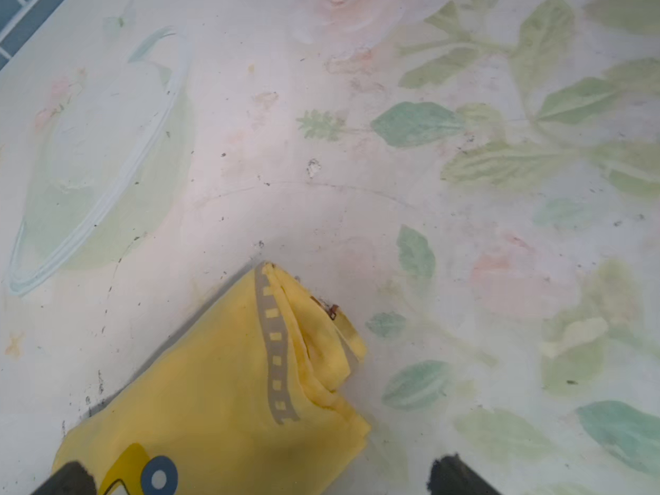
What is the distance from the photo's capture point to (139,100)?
0.984 feet

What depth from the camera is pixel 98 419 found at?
0.186 m

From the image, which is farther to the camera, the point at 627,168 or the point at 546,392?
the point at 627,168

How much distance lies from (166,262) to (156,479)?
13.5cm

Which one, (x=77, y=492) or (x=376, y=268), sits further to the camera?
(x=376, y=268)

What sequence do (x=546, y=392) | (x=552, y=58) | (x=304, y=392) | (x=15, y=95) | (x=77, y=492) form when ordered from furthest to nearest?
(x=15, y=95), (x=552, y=58), (x=546, y=392), (x=304, y=392), (x=77, y=492)

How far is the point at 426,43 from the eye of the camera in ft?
0.838

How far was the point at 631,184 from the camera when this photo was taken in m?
0.211

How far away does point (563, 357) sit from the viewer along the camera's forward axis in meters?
0.192

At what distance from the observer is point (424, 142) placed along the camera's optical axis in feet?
0.774

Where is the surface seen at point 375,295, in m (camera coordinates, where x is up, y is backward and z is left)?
(-0.027, -0.212, -0.024)

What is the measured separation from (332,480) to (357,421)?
0.028 m

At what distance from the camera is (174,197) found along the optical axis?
0.260 metres

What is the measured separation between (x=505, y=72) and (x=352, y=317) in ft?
0.542

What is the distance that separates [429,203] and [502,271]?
0.051 meters

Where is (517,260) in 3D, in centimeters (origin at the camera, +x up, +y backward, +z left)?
(-0.7, -20.7, -9.4)

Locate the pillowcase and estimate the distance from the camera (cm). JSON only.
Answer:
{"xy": [226, 389], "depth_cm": 17.3}

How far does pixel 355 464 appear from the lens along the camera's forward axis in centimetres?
18.9
